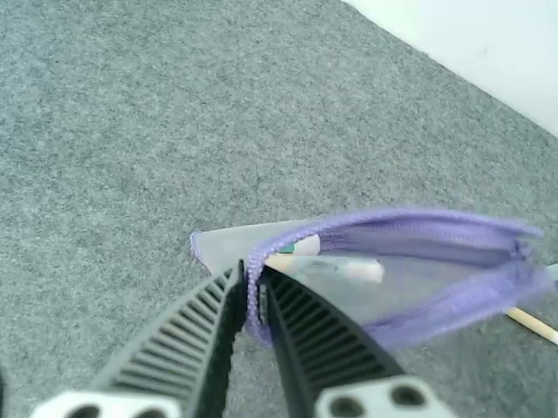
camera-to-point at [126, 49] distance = 35.9cm
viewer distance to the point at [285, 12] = 42.8cm
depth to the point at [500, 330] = 35.3cm
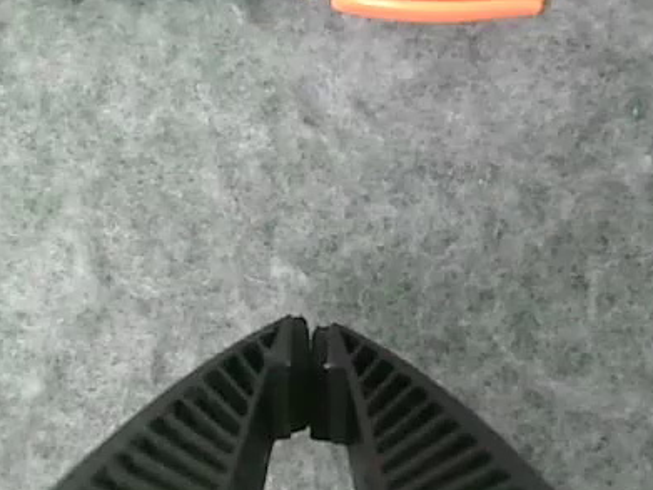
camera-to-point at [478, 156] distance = 13.5cm
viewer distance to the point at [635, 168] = 13.1cm
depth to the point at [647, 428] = 12.7cm
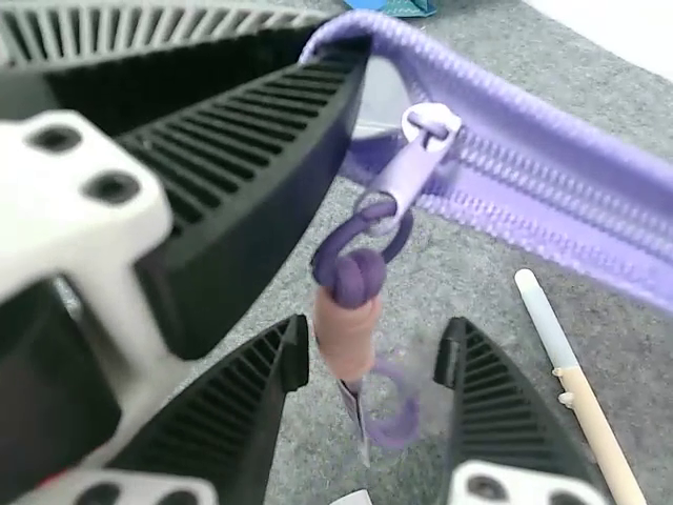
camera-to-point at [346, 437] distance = 23.0cm
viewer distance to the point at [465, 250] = 29.1cm
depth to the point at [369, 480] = 21.9cm
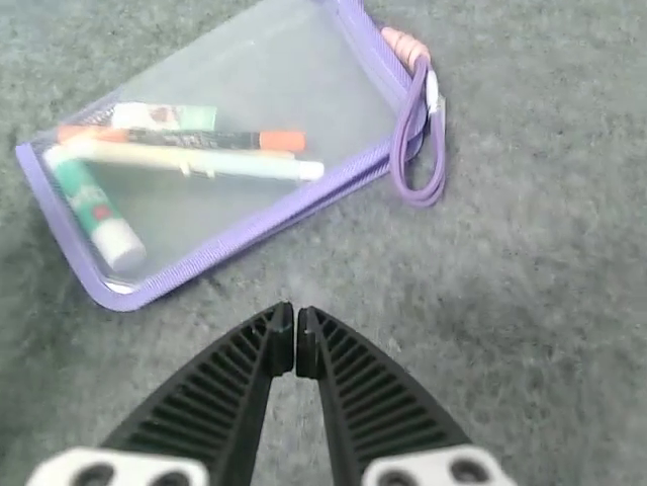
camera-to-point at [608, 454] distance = 21.1cm
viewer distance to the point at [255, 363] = 10.4cm
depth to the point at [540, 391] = 22.2cm
